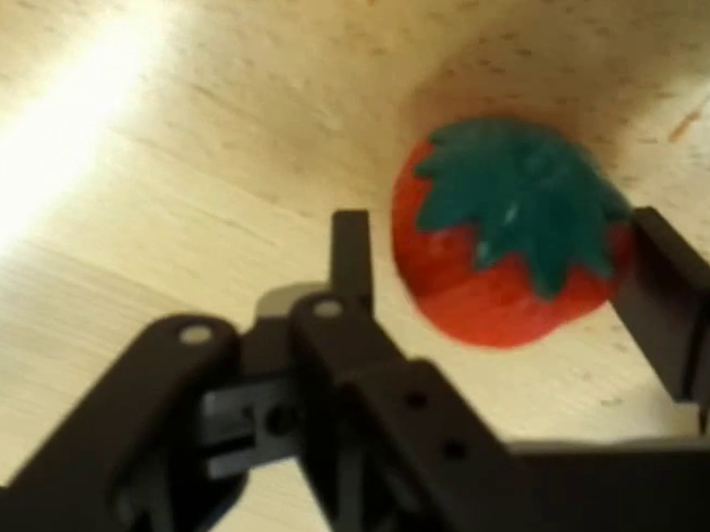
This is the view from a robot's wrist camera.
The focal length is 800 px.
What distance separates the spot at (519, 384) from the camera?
0.194 meters.
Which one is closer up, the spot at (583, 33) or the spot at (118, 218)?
The spot at (583, 33).
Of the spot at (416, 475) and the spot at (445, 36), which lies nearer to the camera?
The spot at (416, 475).
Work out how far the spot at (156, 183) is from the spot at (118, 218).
0.014 meters.
